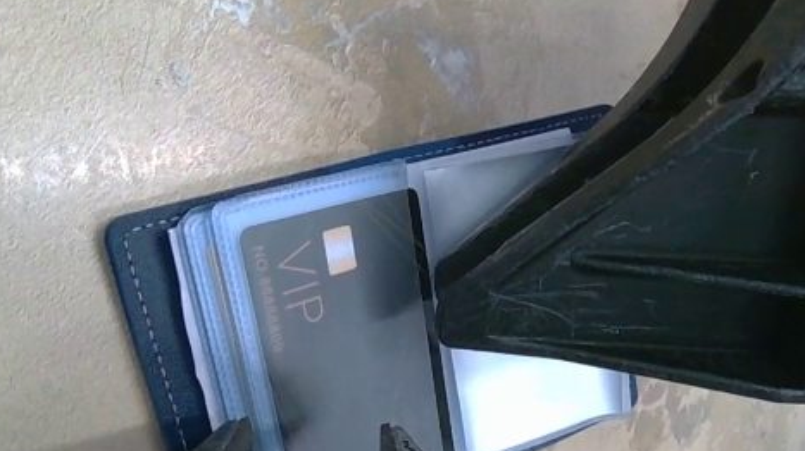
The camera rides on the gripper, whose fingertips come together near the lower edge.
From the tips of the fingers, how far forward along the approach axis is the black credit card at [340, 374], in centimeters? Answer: 2.1 cm.
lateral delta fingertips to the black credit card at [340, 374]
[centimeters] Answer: Right: 0.6 cm.
